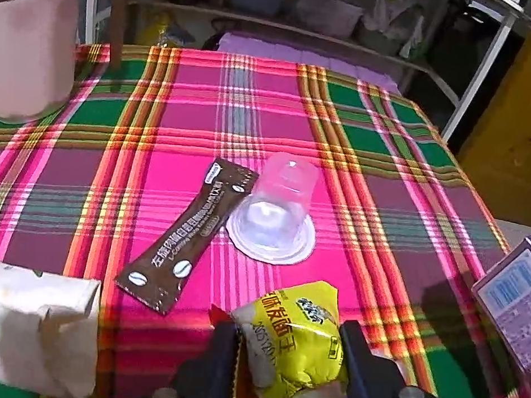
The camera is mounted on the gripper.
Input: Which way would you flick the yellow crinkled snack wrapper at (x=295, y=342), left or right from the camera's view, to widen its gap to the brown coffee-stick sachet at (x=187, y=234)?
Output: right
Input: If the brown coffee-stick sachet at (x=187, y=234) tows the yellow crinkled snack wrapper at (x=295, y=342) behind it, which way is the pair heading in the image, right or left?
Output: left
